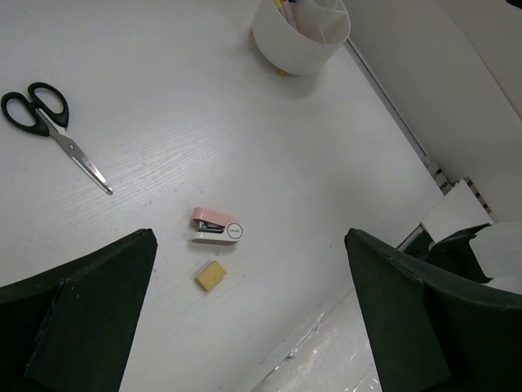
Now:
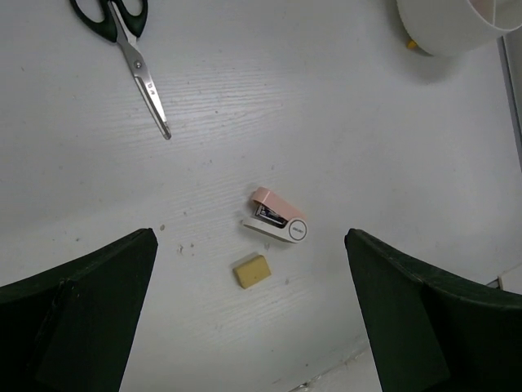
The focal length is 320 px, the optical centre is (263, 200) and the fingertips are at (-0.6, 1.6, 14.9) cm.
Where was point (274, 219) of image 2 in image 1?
[213, 229]
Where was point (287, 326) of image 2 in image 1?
[255, 312]
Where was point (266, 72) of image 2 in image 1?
[174, 124]
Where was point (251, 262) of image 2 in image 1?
[207, 268]
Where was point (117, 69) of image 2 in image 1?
[54, 155]
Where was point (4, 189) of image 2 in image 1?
out of view
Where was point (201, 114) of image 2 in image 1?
[132, 169]
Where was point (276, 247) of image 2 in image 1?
[224, 251]
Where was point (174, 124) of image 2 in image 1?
[113, 182]
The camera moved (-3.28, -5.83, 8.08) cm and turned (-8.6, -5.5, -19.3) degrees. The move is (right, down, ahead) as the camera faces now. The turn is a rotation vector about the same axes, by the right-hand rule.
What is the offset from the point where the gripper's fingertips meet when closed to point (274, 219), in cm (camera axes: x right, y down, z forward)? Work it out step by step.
Same point in image 1: (213, 229)
Lens distortion: small
Corrected for the turn = (213, 229) rotated by (8.6, 5.5, 19.3) degrees = (245, 169)
Shift in y = 169 − 219 = -50 px
Pixels from centre = 169 − 200 = -31 px
Depth = (focal length × move down − pixels from centre × move ahead) / shift = (320 × (-5.83) − (-31) × 8.08) / (-50) = (-1865.6 − (-250.48)) / (-50) = -1615.12 / (-50) = 32.3 cm
Right of the camera = (x − centre x) × depth / focal length = (274 − 263) × 32.3 / 320 = 1.1 cm
Down from the camera = (y − centre y) × depth / focal length = (219 − 200) × 32.3 / 320 = 1.9 cm
From the fingertips = (right, down, depth) − fingertips = (1.1, 1.9, 32.3) − (-0.6, 1.6, 14.9) = (1.7, 0.3, 17.4) cm
Between the fingers? no
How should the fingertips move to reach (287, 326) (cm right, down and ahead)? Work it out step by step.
Same point in image 1: (255, 312)
Lens distortion: small
Corrected for the turn = (255, 312) rotated by (8.6, 5.5, 19.3) degrees = (258, 258)
Shift in y = 258 − 326 = -68 px
Pixels from centre = 258 − 200 = 58 px
Depth = (focal length × move down − pixels from centre × move ahead) / shift = (320 × (-5.83) − 58 × 8.08) / (-68) = (-1865.6 − 468.64) / (-68) = -2334.24 / (-68) = 34.3 cm
Right of the camera = (x − centre x) × depth / focal length = (287 − 263) × 34.3 / 320 = 2.6 cm
Down from the camera = (y − centre y) × depth / focal length = (326 − 200) × 34.3 / 320 = 13.5 cm
From the fingertips = (right, down, depth) − fingertips = (2.6, 13.5, 34.3) − (-0.6, 1.6, 14.9) = (3.2, 11.9, 19.4) cm
Between the fingers? no
